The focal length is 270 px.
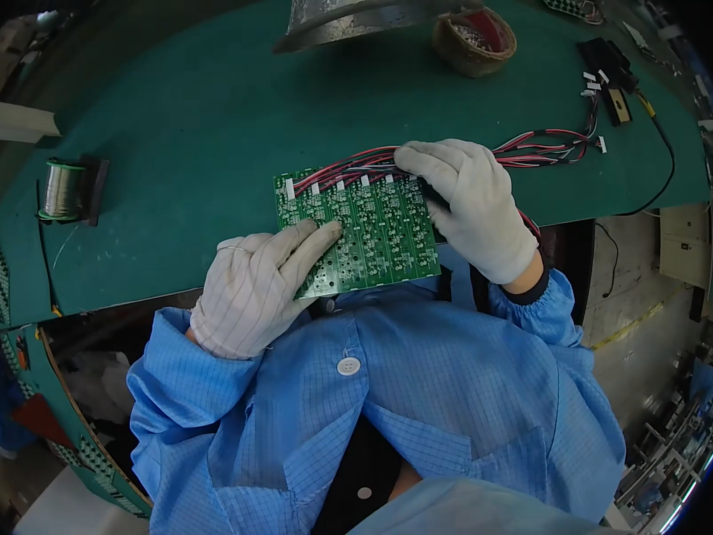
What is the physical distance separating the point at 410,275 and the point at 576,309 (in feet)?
3.014

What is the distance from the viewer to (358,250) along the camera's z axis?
0.797ft

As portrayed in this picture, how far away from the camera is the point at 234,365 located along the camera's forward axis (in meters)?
0.212

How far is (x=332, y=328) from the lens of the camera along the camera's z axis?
0.275m

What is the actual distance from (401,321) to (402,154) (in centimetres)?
16.0

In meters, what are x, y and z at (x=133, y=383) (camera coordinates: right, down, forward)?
(-0.239, 0.127, 0.202)

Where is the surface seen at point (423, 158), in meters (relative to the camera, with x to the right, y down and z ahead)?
(0.057, -0.090, 0.212)

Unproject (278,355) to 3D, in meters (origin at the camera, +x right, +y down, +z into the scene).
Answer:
(-0.083, 0.095, 0.276)

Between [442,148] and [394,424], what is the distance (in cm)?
22.0

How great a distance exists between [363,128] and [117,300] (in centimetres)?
38.5

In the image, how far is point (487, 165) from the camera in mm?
206

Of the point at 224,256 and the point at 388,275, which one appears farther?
the point at 388,275

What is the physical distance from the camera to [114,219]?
0.250 meters

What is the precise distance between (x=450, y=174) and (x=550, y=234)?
0.946 metres

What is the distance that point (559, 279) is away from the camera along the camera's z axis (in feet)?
0.848

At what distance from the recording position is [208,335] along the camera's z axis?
0.689ft

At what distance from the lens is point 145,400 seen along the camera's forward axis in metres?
0.199

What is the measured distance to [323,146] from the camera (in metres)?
0.253

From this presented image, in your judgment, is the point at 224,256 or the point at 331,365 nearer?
the point at 224,256

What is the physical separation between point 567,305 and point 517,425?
0.504 feet
